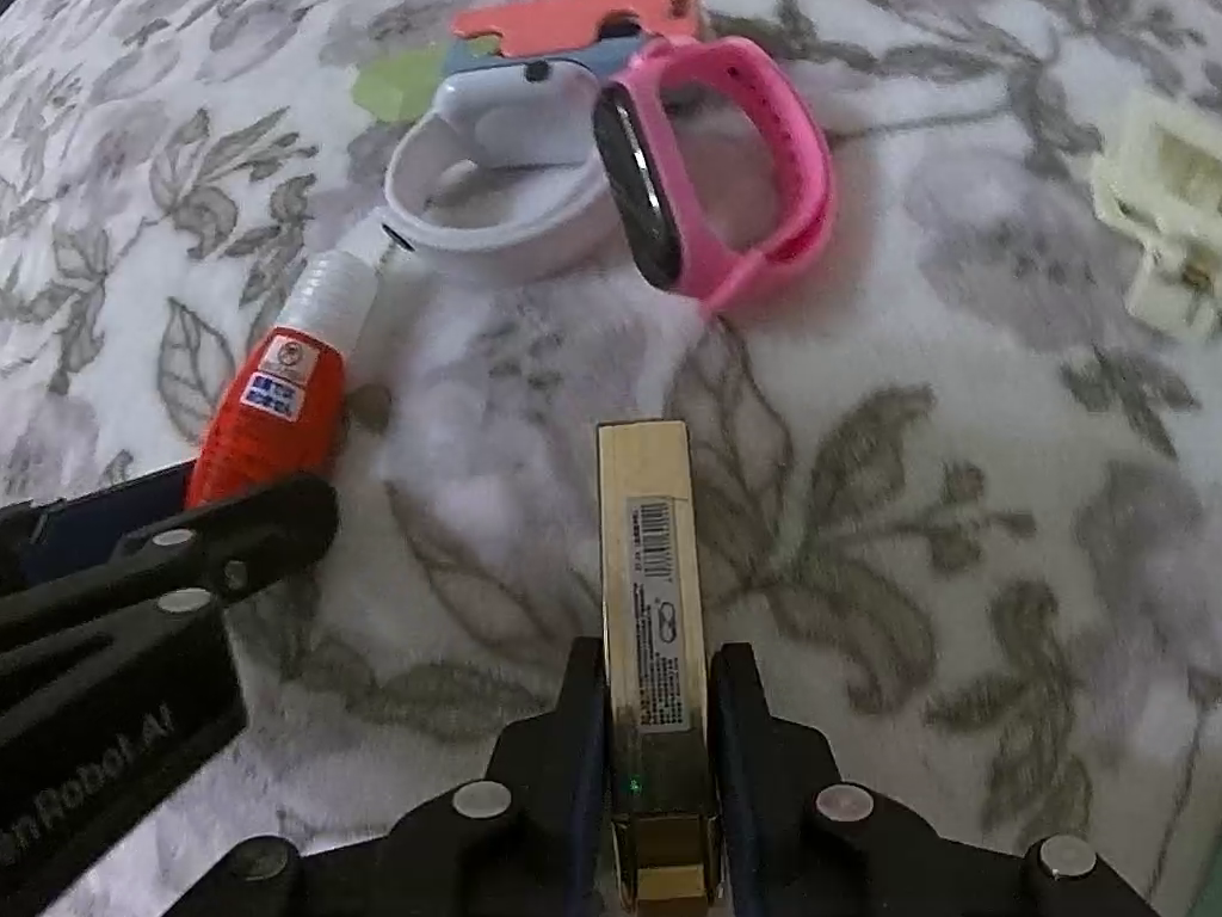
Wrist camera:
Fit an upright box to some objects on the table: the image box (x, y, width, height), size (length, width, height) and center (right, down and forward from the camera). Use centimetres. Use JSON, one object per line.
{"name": "pink smartwatch", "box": [593, 37, 242, 277], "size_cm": [6.6, 4.8, 3.7], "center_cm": [2.4, -6.1, 14.5]}

